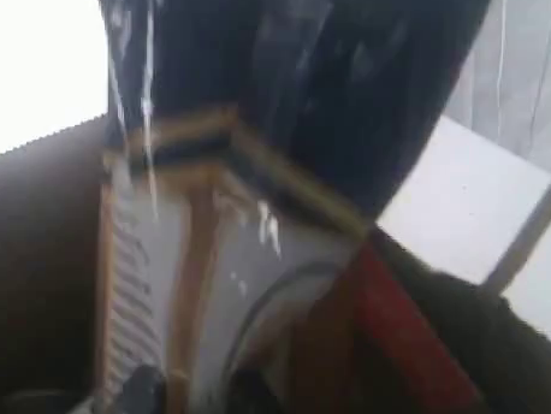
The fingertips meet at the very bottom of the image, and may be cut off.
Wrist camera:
Query: Needed: the hand-frame displacement taking the fingertips to the red strip at <410, 335>. Use inches. Answer in JSON. Count right and up and forward as positive.
Result: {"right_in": 1.9, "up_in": 0.4, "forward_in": 0.6}
